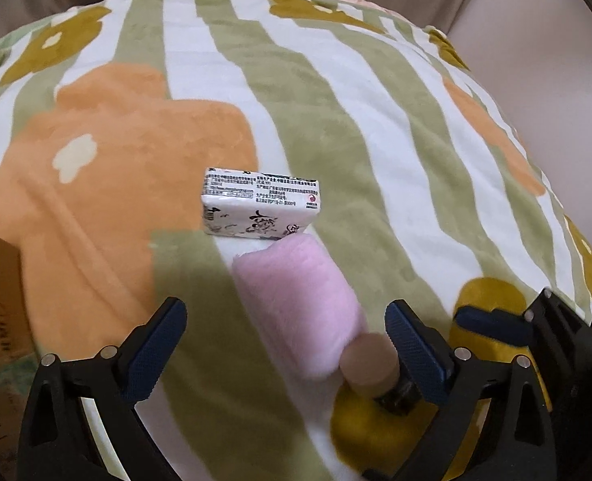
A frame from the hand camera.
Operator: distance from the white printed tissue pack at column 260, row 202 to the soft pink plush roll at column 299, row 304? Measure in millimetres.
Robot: About 54mm.
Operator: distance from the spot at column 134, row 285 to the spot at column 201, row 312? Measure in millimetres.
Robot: About 41mm.
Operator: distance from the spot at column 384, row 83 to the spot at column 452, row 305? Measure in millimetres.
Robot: About 208mm.
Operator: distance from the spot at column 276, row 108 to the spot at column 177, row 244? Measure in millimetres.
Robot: About 116mm.
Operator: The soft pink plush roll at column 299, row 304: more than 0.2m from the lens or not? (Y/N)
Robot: N.
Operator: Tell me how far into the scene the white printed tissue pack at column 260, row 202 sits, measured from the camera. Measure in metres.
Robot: About 0.118m.
